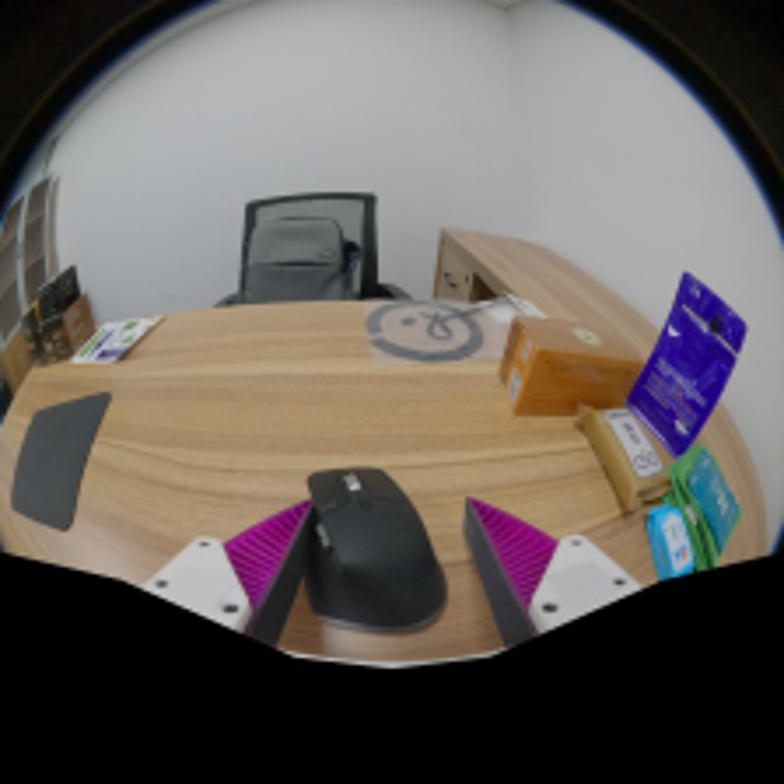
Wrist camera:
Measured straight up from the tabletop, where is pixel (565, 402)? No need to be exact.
0.02 meters.
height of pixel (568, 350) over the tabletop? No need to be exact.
0.08 meters.
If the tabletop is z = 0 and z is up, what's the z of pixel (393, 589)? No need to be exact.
0.04 meters.
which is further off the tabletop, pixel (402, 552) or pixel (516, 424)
Pixel (402, 552).
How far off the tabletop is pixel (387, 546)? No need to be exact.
0.06 meters.
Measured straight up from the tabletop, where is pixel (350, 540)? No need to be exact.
0.06 meters.
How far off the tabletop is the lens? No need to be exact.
0.19 meters.
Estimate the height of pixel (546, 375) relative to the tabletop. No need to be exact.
0.05 meters.
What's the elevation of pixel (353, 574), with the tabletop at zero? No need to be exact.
0.05 meters.
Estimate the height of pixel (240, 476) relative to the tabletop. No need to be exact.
0.00 meters.
